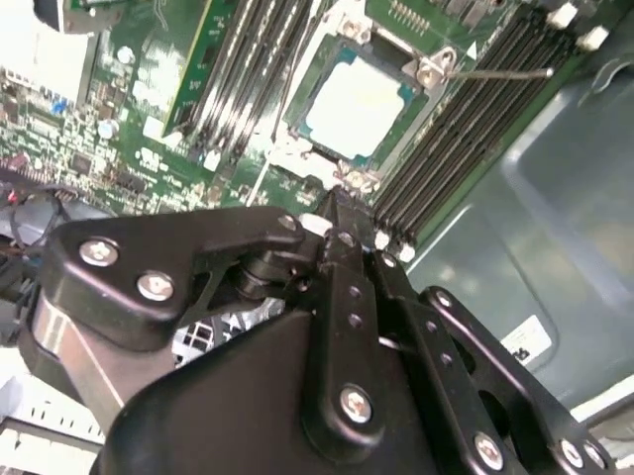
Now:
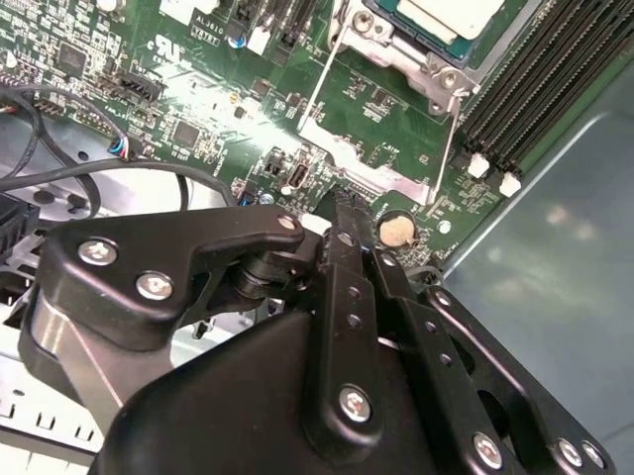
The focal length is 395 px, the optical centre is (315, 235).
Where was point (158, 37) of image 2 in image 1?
[143, 148]
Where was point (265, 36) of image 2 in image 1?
[218, 156]
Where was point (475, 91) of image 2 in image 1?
[376, 186]
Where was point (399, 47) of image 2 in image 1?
[316, 158]
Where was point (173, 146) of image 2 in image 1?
hidden
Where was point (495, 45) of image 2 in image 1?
[389, 155]
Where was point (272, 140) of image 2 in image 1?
hidden
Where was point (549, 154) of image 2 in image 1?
[440, 228]
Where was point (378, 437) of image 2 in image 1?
on the gripper
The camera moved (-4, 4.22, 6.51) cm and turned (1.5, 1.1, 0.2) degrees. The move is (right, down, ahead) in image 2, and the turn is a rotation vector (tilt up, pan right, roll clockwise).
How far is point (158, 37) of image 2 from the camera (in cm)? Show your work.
In image 1: (143, 148)
Lens distortion: small
Corrected for the turn = (143, 148) rotated by (-1.5, -1.1, -0.2) degrees = (135, 159)
Disparity in y = 159 - 37 = 122 px
Pixels from centre = 159 - 235 = -76 px
Depth = (focal length × move down - pixels from centre × move ahead) / disparity = (395 × 4.22 - (-76) × 6.51) / 122 = (1666.9 - (-494.76)) / 122 = 2161.66 / 122 = 17.7 cm
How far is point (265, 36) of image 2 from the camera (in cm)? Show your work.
In image 1: (218, 156)
Lens distortion: small
Corrected for the turn = (218, 156) rotated by (-1.5, -1.1, -0.2) degrees = (210, 167)
Disparity in y = 167 - 36 = 131 px
Pixels from centre = 167 - 235 = -68 px
Depth = (focal length × move down - pixels from centre × move ahead) / disparity = (395 × 4.22 - (-68) × 6.51) / 131 = (1666.9 - (-442.68)) / 131 = 2109.58 / 131 = 16.1 cm
